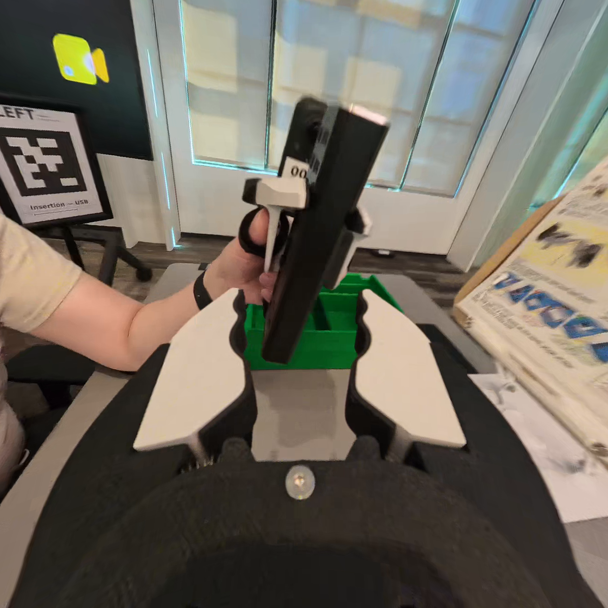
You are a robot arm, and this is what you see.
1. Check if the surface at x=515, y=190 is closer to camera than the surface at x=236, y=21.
no
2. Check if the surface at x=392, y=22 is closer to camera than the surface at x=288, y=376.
no
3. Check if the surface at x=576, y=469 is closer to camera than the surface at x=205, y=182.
yes
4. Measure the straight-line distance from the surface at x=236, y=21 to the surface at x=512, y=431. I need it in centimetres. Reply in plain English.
They're about 311 centimeters apart.
